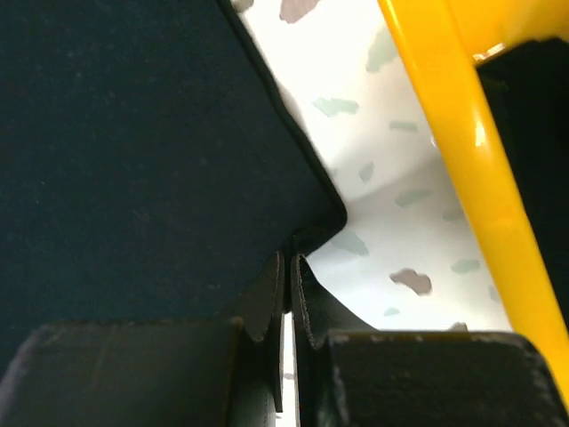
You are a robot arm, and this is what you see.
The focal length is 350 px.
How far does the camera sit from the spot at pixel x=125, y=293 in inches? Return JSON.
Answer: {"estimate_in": 8.4}
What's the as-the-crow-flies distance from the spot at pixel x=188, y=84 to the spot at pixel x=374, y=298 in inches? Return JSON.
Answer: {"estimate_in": 5.2}
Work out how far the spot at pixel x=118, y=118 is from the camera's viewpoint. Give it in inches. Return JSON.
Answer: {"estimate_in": 6.6}
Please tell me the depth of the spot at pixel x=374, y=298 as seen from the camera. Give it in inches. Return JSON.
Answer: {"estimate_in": 6.9}
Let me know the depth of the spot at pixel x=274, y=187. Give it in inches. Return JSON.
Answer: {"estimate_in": 6.3}
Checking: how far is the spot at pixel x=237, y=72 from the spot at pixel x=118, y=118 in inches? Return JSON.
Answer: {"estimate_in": 2.7}
